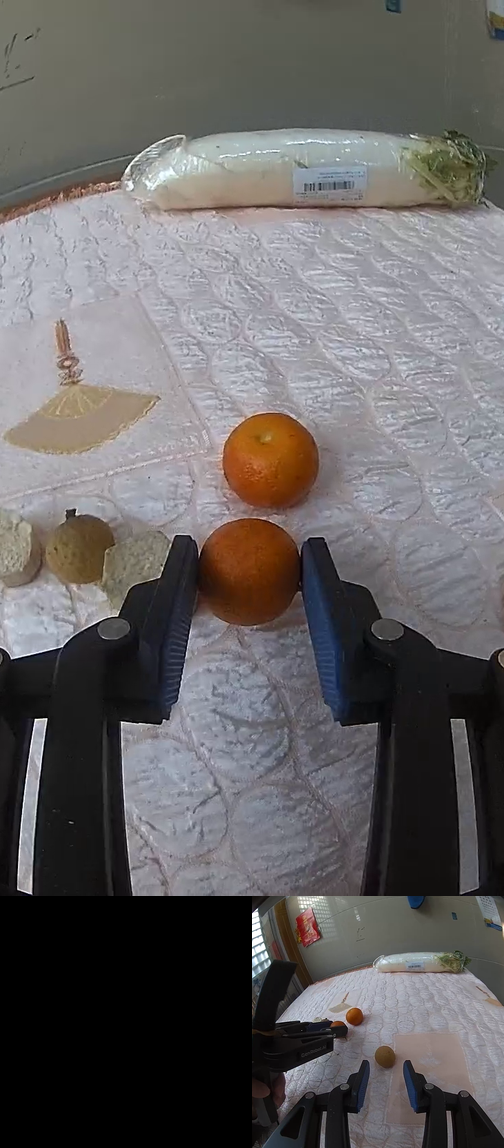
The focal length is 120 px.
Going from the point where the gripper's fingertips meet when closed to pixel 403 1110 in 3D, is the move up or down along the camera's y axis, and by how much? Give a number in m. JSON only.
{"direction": "down", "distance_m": 0.046}

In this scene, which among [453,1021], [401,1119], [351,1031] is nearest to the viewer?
[401,1119]

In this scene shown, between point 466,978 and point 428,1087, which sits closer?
point 428,1087

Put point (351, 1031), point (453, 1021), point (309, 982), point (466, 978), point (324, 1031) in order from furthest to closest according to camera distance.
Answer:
point (309, 982) > point (466, 978) > point (351, 1031) > point (453, 1021) > point (324, 1031)

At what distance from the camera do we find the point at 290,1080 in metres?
0.166

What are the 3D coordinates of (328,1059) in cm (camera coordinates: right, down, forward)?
(-8.5, 6.2, 18.6)

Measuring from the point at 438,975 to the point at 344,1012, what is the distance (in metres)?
0.297

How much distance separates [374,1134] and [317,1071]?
13.5cm

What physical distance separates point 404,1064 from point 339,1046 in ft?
0.434

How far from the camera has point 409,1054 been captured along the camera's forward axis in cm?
15.5

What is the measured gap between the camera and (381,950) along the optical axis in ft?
2.005

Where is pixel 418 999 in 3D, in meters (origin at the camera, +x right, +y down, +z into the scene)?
(0.087, -0.049, 0.244)

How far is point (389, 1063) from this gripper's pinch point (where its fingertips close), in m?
0.017

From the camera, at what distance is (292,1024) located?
15.2cm

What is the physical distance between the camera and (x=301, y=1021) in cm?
32.4

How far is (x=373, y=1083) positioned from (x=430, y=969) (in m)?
0.355

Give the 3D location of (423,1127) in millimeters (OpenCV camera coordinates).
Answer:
(46, 107, 80)

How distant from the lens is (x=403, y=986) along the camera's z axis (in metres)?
0.306

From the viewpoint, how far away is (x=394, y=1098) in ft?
0.380

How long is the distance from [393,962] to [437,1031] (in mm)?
289

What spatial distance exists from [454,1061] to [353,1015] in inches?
7.25

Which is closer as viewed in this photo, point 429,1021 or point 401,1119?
point 401,1119

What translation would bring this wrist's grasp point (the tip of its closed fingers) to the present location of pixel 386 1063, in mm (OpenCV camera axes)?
(2, 2, 16)

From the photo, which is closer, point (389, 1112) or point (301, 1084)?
point (389, 1112)

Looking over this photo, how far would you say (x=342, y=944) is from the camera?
2.002ft

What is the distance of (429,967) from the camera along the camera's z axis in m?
0.321

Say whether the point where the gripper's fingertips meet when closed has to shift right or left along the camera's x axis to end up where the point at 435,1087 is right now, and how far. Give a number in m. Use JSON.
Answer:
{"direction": "right", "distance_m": 0.032}
